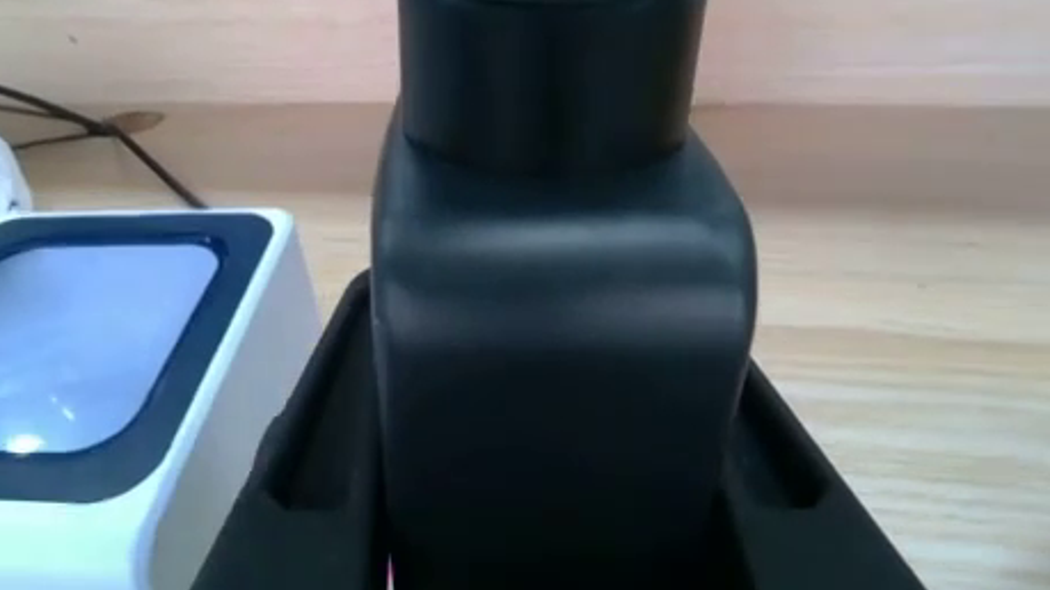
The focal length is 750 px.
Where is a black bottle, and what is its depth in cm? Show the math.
Position in the image: (568, 291)
Opposite edges: (371, 298), (756, 298)
Size in the image = 756 − 371 = 385 px
Actual size ≈ 3.5 cm
Distance from the camera = focal length × actual size / size in the image = 750 × 3.5 / 385 = 6.8 cm
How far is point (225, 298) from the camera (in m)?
0.17
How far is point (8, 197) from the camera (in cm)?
31.5
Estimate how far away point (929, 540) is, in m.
0.18
